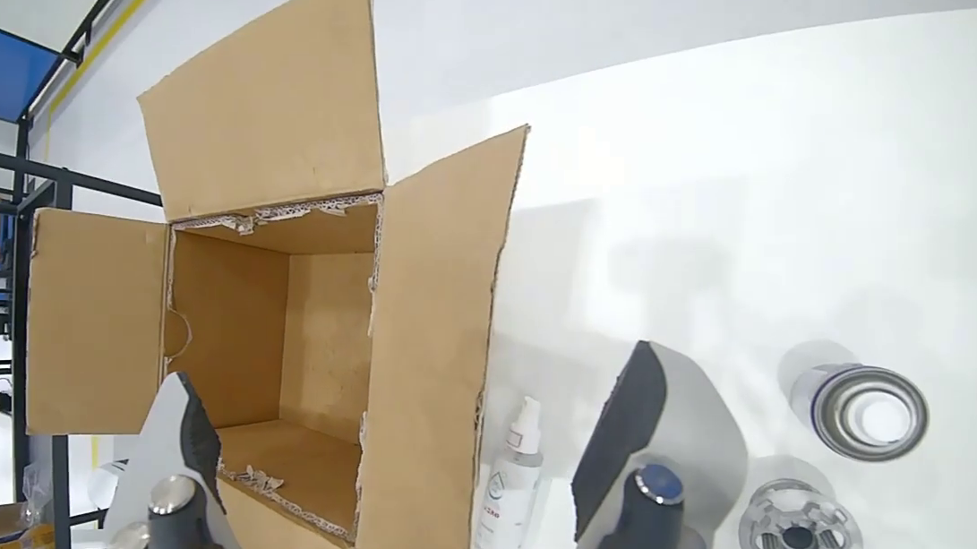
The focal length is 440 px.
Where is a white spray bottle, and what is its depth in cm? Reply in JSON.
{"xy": [510, 482], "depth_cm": 35.5}
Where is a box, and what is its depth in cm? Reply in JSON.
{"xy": [269, 118], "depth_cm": 32.0}
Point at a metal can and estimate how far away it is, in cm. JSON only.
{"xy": [857, 401], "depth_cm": 18.1}
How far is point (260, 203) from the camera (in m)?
0.35
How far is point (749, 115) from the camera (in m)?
0.29
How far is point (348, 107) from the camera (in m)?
0.28
